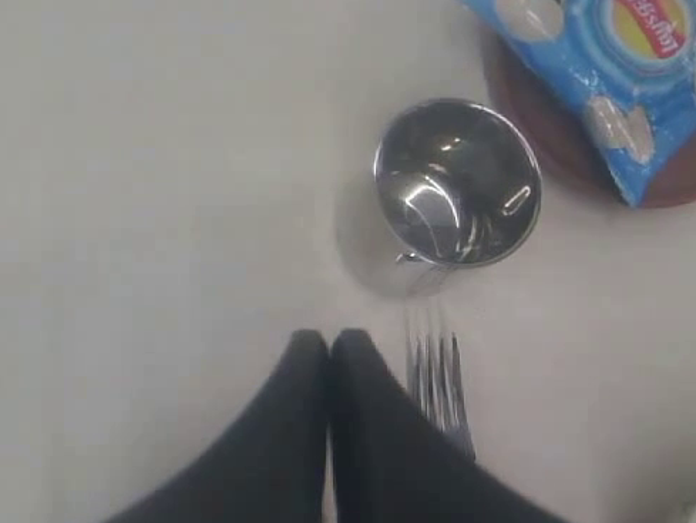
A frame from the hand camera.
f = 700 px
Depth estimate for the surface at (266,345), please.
318 mm
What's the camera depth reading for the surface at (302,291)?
327 mm
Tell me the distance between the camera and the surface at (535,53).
341 mm
